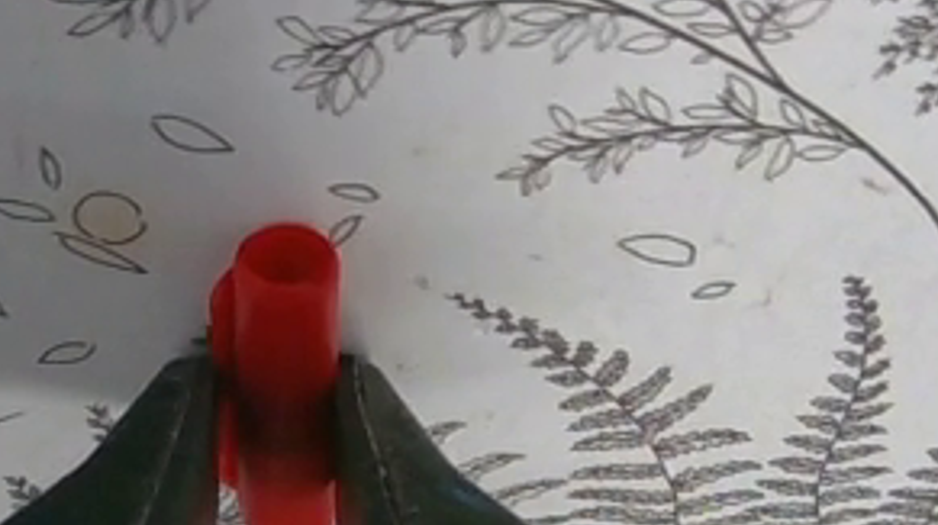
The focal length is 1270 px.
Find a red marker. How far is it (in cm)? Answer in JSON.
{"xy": [275, 349], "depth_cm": 13.6}
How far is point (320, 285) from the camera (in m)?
0.132
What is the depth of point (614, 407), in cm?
15.2
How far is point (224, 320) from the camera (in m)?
0.140
